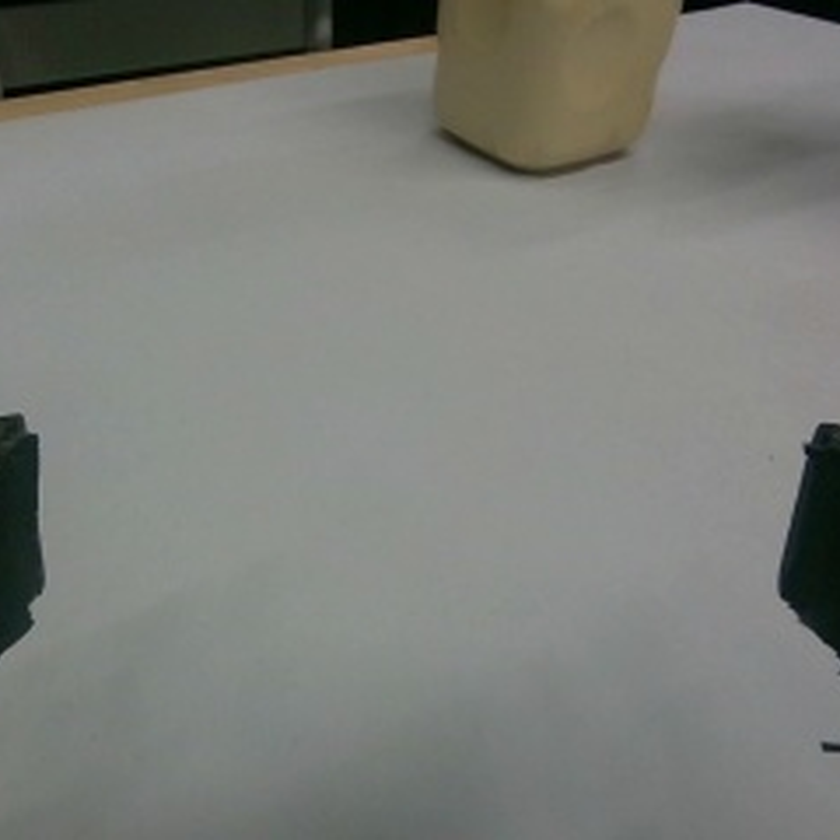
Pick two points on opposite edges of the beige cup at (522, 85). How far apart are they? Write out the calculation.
Real size ≈ 9.7 cm
Opposite edges: (435, 85), (656, 85)
Size in pixels = 656 - 435 = 221 px
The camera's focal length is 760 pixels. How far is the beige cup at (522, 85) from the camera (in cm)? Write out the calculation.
Depth = focal length * real size / size in pixels = 760 * 9.7 / 221 = 33.4 cm
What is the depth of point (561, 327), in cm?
25.1
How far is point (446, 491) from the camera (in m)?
0.193
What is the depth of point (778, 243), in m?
0.299
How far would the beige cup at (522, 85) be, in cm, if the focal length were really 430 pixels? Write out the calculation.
Depth = focal length * real size / size in pixels = 430 * 9.7 / 221 = 18.9 cm
